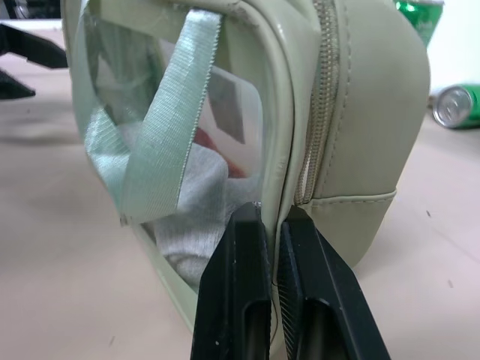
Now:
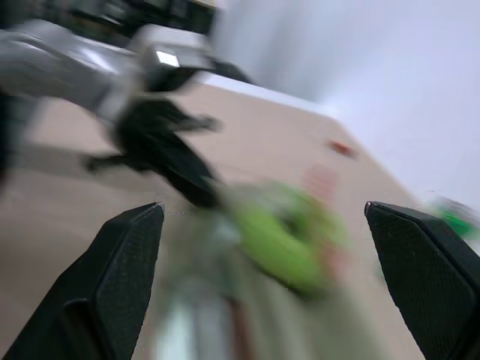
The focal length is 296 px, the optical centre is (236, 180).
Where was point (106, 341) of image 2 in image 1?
on the gripper
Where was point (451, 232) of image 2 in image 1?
on the gripper
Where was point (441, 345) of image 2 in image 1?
on the gripper
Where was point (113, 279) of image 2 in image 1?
on the gripper
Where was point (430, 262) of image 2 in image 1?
on the gripper
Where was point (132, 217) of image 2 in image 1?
on the gripper
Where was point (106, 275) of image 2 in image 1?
on the gripper
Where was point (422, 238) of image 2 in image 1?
on the gripper
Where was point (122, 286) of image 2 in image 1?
on the gripper
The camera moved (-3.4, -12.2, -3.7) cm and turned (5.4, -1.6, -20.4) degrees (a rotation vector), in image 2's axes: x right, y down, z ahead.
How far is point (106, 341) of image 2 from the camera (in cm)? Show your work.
In image 1: it moves with the camera, so can't triangulate
Depth: about 6.1 cm
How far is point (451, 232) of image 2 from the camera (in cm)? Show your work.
In image 1: it moves with the camera, so can't triangulate
Depth: about 7.3 cm
